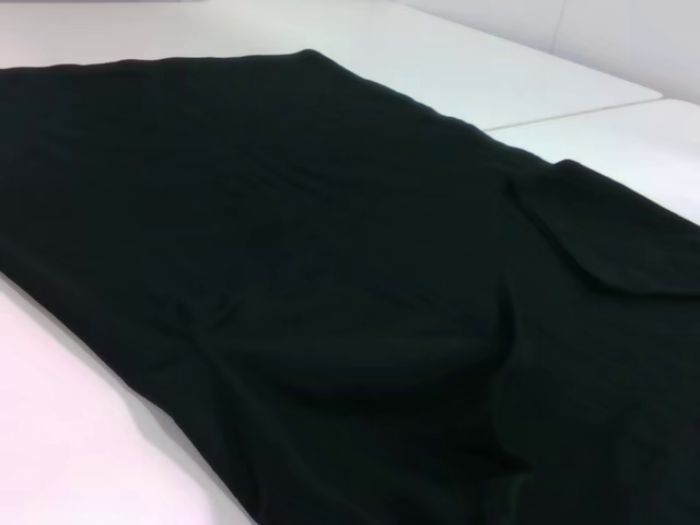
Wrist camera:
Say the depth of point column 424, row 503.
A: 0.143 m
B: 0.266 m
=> B
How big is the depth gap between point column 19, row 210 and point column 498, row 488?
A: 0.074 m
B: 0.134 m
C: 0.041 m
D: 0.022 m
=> B
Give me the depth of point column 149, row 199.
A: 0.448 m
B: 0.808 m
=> A
